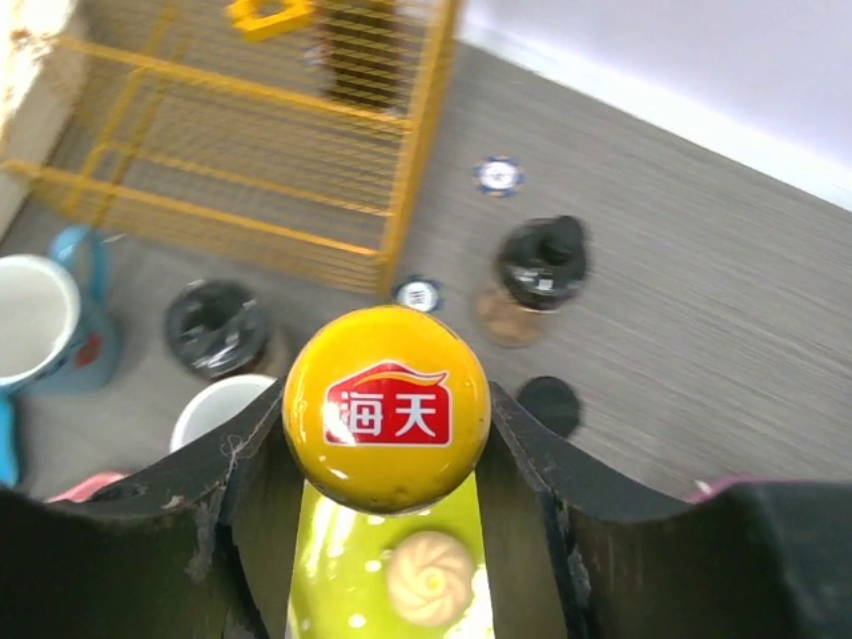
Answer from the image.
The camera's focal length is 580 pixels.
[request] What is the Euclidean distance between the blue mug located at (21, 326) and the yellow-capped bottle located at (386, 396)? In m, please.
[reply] I get 0.399 metres.
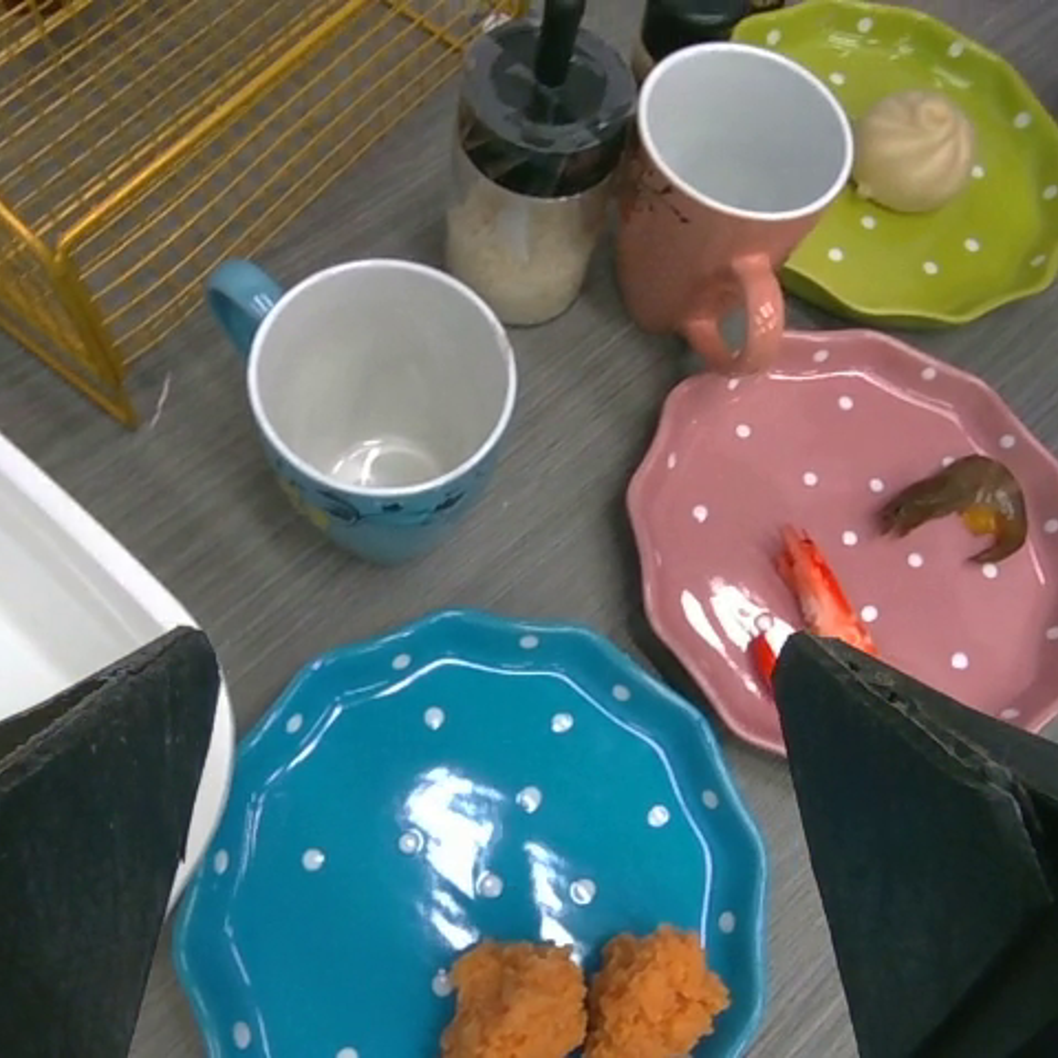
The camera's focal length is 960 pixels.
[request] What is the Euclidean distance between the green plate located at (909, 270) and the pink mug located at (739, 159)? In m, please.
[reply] I get 0.118 metres.
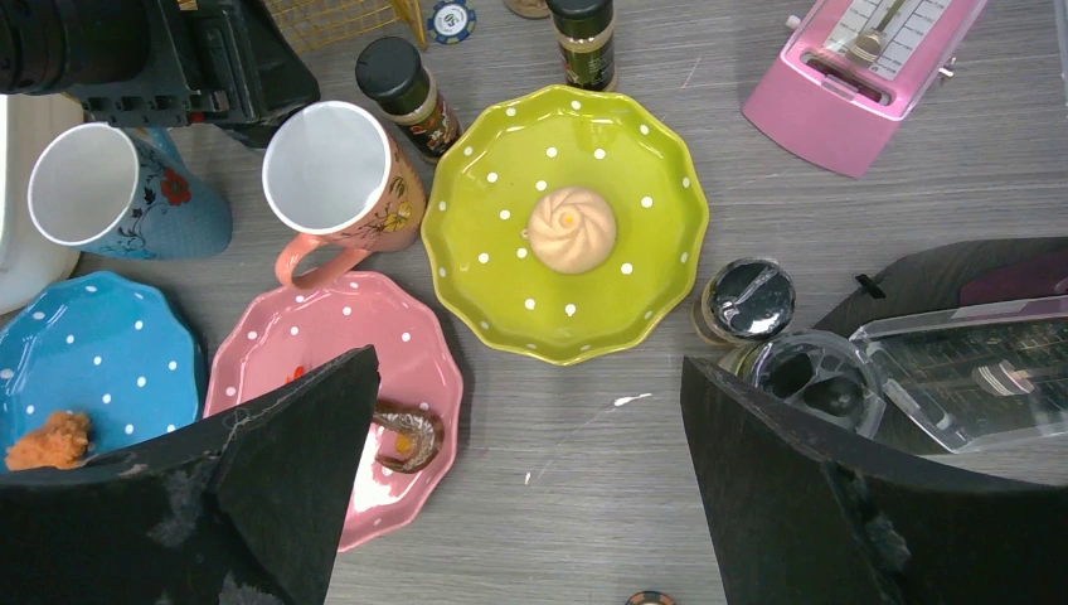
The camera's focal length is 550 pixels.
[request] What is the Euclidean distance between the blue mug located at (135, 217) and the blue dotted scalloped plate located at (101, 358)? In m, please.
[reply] I get 0.165 metres.
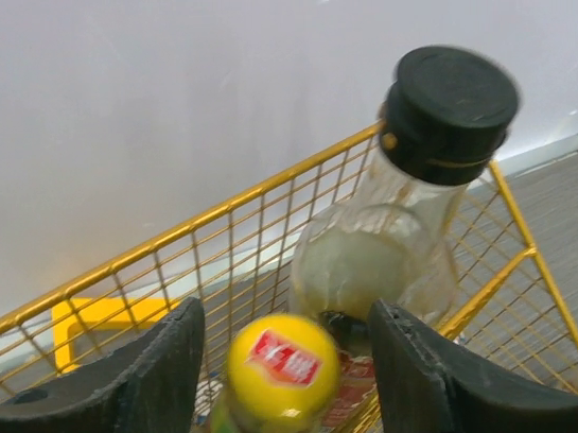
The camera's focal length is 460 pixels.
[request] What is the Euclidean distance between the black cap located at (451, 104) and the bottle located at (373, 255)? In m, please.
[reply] I get 0.059 metres.
